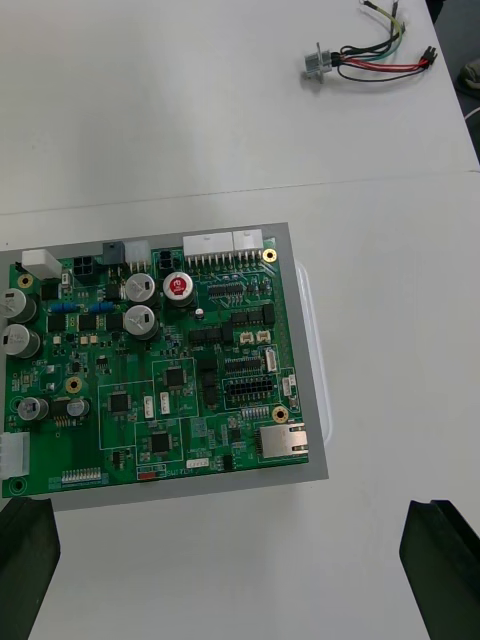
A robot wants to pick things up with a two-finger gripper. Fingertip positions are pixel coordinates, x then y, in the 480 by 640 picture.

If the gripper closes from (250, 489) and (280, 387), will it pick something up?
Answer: Yes

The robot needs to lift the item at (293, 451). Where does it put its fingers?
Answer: [[277, 404], [288, 482]]

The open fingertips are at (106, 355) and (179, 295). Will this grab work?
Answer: No

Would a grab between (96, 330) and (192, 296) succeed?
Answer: No

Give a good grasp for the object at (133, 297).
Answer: [[143, 252], [143, 371]]

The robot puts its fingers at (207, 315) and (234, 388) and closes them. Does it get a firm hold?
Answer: No

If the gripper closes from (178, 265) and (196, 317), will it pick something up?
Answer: Yes

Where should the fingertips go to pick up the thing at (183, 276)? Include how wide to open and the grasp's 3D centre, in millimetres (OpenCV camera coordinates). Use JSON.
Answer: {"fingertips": [[181, 270], [181, 317]], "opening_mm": 31, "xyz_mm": [-33, -17, 244]}

